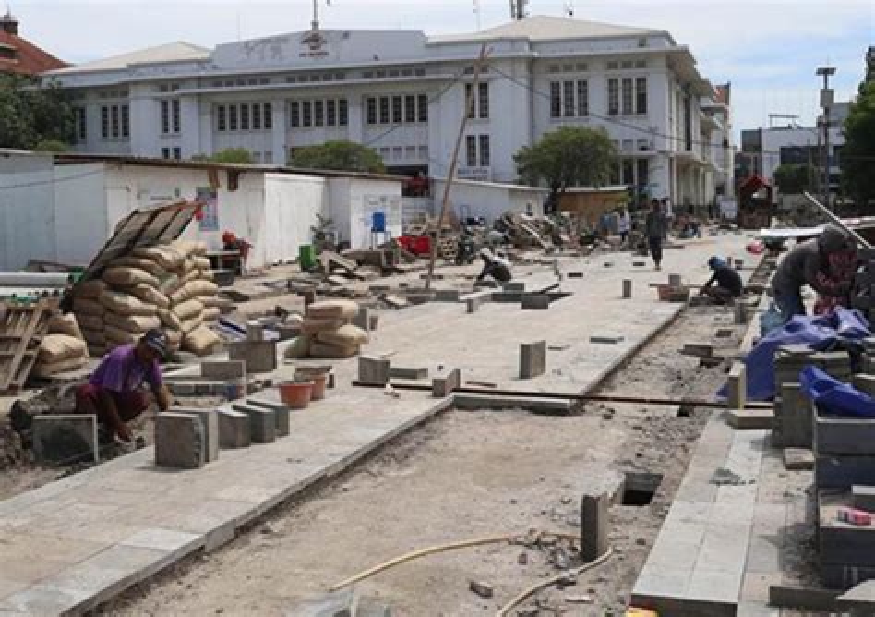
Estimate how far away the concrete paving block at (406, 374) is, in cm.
1173.4
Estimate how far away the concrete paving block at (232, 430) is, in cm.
843.8
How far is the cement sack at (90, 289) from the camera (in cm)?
1353.1
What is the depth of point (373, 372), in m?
11.16
